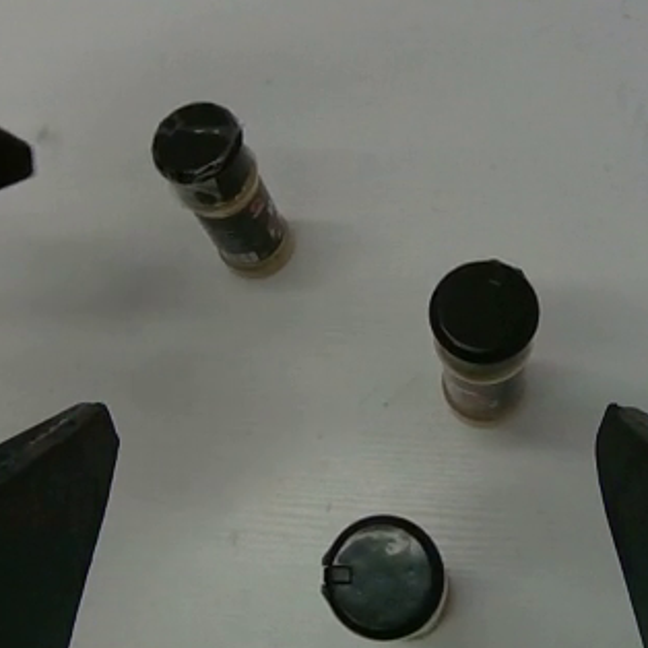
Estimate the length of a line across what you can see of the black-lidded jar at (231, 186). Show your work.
Real size ≈ 3.4 cm
Endpoints: (191, 208), (259, 173)
Size in pixels = √((259 - 191)² + (208 - 173)²) = 76 px
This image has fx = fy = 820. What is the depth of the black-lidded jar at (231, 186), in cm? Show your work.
Distance = focal length · real size / size in pixels = 820 · 3.4 / 76 = 36.7 cm
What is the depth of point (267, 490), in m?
0.391
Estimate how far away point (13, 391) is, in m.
0.431
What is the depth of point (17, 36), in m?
0.529
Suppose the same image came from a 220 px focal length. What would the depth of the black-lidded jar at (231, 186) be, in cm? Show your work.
Distance = focal length · real size / size in pixels = 220 · 3.4 / 76 = 9.8 cm
